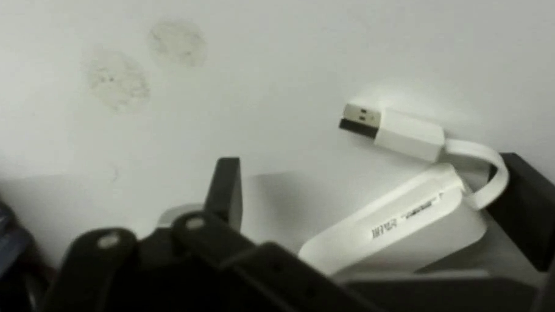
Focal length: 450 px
The point at column 214, row 111 appears at a camera distance of 15.7 centimetres.
Measured from the camera, the point at column 52, row 22 is 14.9 centimetres away.
The point at column 334, row 195 lies at roughly 16.6 centimetres from the camera.
Of the two, the point at column 386, row 97 and the point at column 48, row 246, the one nearest the camera is the point at column 386, row 97.
From the lens, the point at column 52, row 228 is about 19.7 centimetres away.
